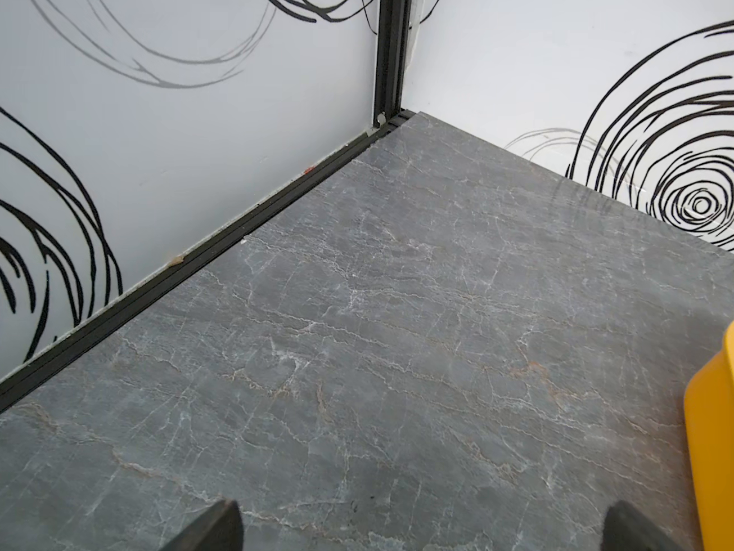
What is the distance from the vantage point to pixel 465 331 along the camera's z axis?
29.5cm

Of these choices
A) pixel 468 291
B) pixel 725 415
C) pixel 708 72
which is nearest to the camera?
pixel 725 415

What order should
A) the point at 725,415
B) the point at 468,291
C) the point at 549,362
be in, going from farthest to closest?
the point at 468,291
the point at 549,362
the point at 725,415

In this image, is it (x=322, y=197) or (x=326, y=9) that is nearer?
(x=322, y=197)

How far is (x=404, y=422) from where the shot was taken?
24.5 cm

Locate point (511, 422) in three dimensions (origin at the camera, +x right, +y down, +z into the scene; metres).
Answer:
(0.101, 0.096, 0.246)

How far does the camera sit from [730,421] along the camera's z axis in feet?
0.622

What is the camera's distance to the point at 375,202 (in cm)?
39.5

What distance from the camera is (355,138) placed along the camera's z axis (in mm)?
562

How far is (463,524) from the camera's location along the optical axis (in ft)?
0.675

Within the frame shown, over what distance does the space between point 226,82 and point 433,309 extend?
0.855 feet

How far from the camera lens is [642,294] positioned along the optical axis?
33.1 cm

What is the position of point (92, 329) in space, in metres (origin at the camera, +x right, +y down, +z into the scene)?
(-0.218, 0.043, 0.341)

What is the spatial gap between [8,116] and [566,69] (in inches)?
19.93

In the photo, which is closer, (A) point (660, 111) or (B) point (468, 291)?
(B) point (468, 291)

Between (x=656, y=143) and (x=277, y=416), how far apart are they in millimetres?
498

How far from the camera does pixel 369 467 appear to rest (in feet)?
0.740

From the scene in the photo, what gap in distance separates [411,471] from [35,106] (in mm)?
310

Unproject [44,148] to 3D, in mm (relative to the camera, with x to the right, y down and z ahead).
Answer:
(-202, -75, 281)

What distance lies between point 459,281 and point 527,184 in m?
0.190

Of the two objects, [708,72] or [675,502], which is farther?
[708,72]

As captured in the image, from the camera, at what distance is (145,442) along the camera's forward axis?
0.769 feet

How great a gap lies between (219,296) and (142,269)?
0.349 ft
